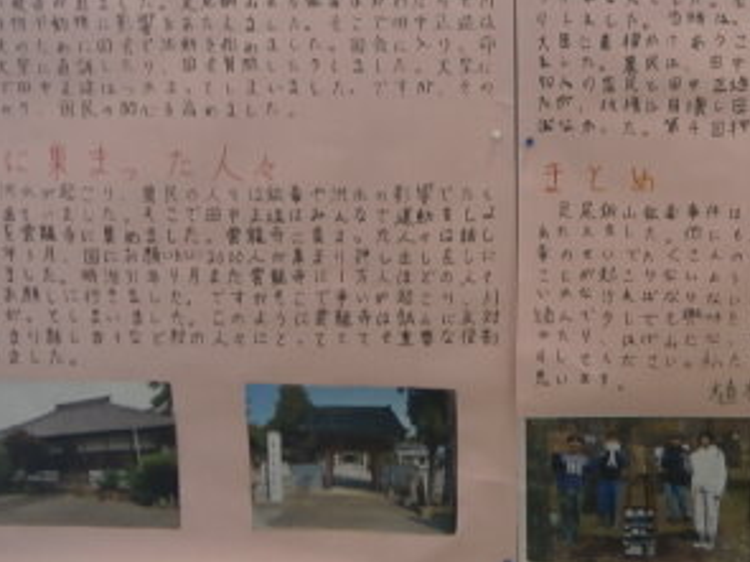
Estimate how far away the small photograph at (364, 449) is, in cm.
149.1
